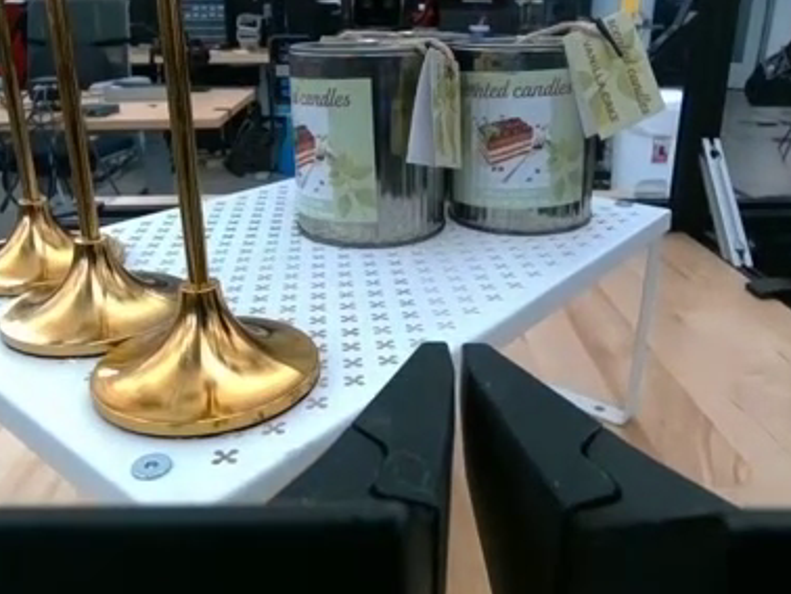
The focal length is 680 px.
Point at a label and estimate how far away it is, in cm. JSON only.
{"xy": [333, 101], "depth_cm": 29.8}
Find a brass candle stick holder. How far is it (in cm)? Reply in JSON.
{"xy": [208, 377], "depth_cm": 18.3}
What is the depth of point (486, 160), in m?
0.327
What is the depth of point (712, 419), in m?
0.426
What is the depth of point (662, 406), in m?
0.441
